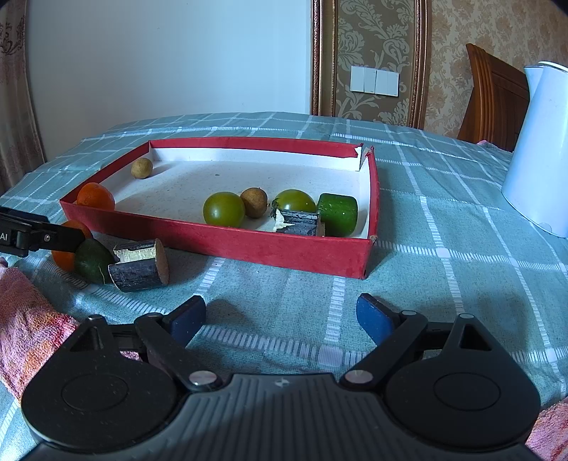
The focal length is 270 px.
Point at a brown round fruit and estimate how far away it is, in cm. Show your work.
Pixel: (255, 199)
Edge pixels: (251, 187), (259, 217)
Apparent size = sqrt((259 - 251)^2 + (217 - 187)^2) = 31 px
Physical size: about 2.7 cm
Depth = focal length * physical size / apparent size = 270 * 2.7 / 31 = 23.5 cm
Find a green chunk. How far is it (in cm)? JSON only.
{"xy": [93, 258], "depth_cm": 16.5}
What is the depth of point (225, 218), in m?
0.202
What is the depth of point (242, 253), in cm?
18.5
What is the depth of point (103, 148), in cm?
48.3
